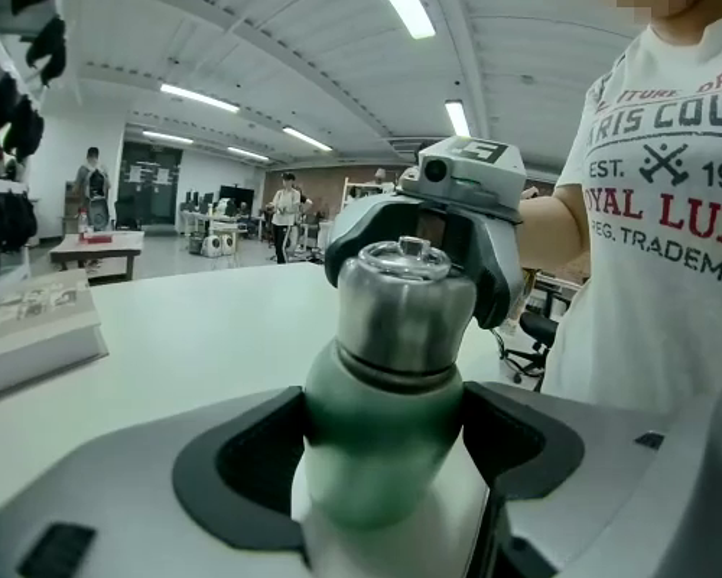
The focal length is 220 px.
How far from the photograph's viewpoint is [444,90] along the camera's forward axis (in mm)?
2027

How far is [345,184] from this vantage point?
4.42 metres

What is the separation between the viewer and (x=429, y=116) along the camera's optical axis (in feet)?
9.04

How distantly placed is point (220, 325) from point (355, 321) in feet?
0.89

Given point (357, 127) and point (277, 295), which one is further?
point (357, 127)

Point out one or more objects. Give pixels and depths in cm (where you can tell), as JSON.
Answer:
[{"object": "pale green bottle", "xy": [379, 441], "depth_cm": 8.0}, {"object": "book", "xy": [28, 334]}]

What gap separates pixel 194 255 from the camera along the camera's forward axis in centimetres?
366.9

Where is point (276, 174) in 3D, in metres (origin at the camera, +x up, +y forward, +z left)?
(2.693, 4.686, 2.044)

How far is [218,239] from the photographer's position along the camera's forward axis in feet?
12.41

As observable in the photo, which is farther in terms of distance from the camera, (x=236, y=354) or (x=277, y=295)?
(x=277, y=295)

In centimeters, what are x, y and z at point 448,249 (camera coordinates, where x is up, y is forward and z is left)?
(2.9, 15.0, -6.4)

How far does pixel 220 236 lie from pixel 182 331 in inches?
176.78

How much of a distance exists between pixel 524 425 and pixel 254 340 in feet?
0.91

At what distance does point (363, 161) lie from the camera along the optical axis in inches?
170.36

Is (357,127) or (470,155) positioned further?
(357,127)

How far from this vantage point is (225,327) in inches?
10.75

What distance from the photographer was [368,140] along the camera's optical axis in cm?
412.0

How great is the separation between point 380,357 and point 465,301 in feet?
0.12
